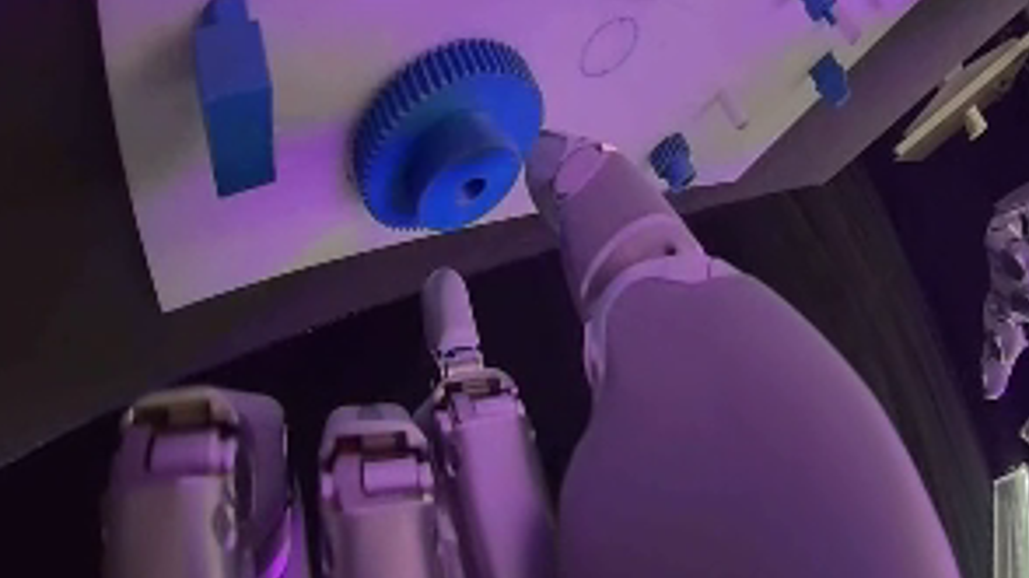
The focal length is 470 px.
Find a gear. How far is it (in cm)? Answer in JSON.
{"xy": [446, 134], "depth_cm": 11.6}
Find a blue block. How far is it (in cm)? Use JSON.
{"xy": [232, 92], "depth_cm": 5.9}
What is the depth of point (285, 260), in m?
0.140
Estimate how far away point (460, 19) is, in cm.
10.4
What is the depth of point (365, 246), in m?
0.162
